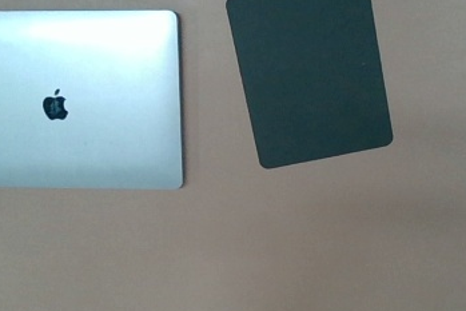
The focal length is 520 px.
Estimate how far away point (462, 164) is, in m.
0.63
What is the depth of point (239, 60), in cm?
60.7
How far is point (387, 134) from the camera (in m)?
0.62
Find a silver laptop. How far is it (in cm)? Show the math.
Pixel: (52, 98)
Edge pixels: (52, 12), (52, 186)
Apparent size = 186 - 12 = 174 px
True size ≈ 20.8 cm
Distance from the camera = focal length * true size / apparent size = 520 * 20.8 / 174 = 62.2 cm
